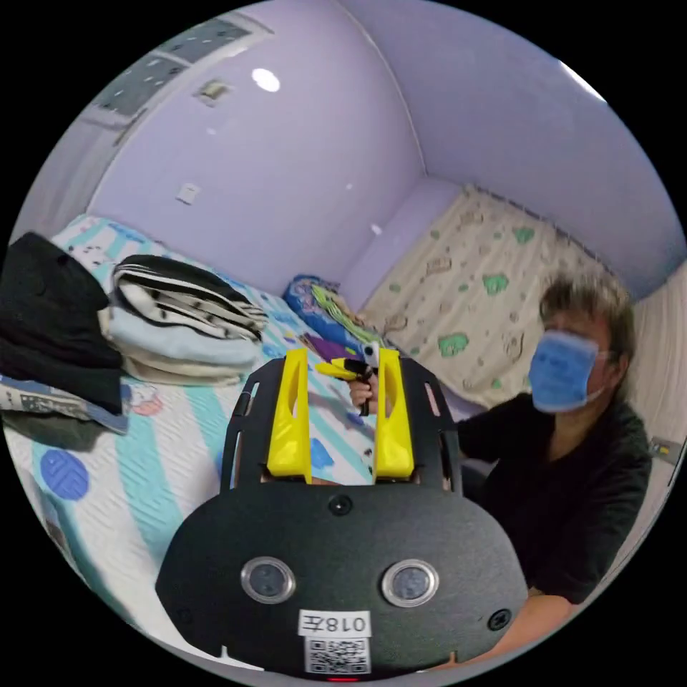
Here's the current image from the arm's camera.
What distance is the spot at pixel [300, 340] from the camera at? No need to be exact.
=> about 5 ft
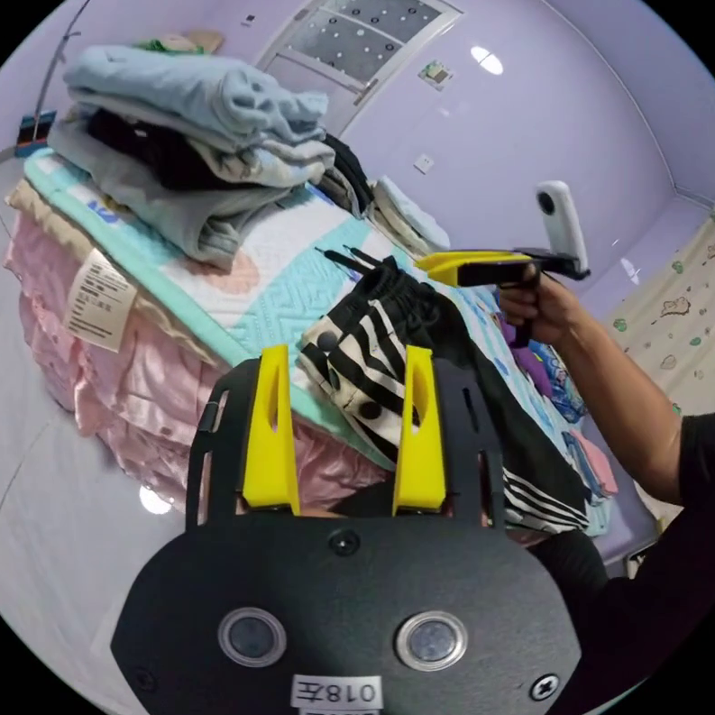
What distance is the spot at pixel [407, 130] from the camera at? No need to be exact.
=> about 6 ft
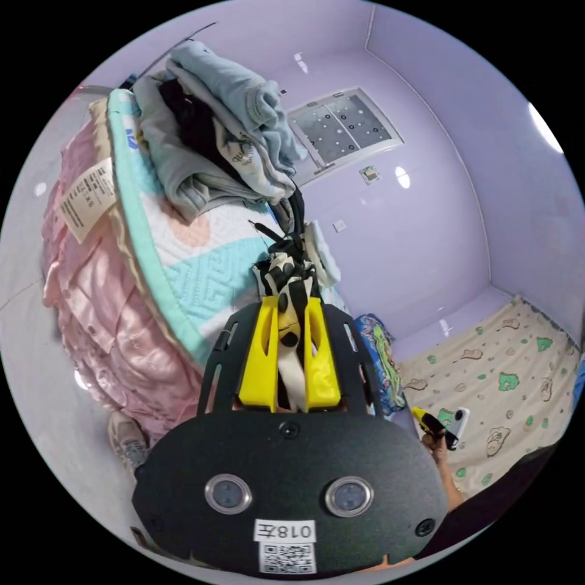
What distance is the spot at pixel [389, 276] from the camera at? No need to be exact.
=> about 8 ft
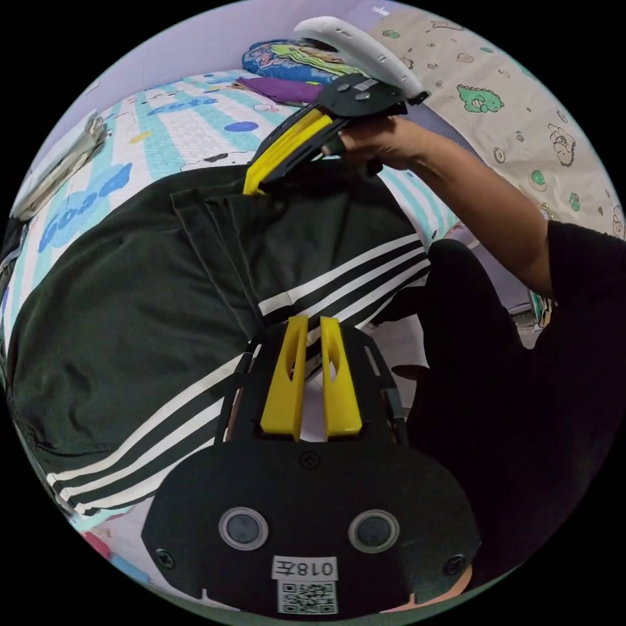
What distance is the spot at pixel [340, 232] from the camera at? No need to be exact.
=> about 1 ft
